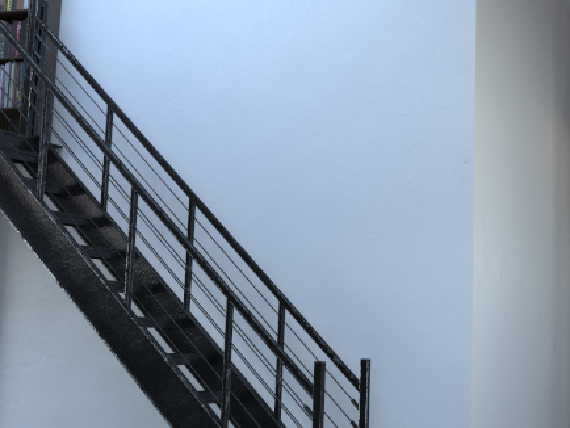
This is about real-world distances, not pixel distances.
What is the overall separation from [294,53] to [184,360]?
1780 mm

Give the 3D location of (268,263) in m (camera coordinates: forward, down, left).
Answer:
(6.37, 0.26, 0.08)

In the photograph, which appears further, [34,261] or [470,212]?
[34,261]

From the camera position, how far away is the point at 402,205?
6078 mm

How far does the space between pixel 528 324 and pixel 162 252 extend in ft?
7.24

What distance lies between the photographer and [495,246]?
6.29 m

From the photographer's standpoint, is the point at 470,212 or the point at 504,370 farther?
the point at 504,370

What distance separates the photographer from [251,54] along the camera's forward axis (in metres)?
6.55

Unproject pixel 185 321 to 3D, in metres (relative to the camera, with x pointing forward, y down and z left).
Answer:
(6.22, 0.55, 0.51)

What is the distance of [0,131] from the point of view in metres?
6.16

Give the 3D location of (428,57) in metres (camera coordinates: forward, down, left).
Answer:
(6.10, -0.83, -0.76)

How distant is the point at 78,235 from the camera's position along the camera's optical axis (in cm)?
691

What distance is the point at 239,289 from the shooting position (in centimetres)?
643

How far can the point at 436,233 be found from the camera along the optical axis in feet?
19.6

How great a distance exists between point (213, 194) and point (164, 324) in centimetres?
85

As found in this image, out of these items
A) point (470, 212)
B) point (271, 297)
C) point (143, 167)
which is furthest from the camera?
point (143, 167)

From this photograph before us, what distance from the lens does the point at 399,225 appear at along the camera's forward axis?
6075mm

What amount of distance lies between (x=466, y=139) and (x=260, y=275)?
1268 mm

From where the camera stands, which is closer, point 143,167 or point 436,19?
point 436,19

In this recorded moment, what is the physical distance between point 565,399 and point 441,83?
2.87m

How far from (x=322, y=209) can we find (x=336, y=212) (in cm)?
9

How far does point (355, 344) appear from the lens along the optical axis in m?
6.12

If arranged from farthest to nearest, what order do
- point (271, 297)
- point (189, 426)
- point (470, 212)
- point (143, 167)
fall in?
point (143, 167), point (271, 297), point (470, 212), point (189, 426)
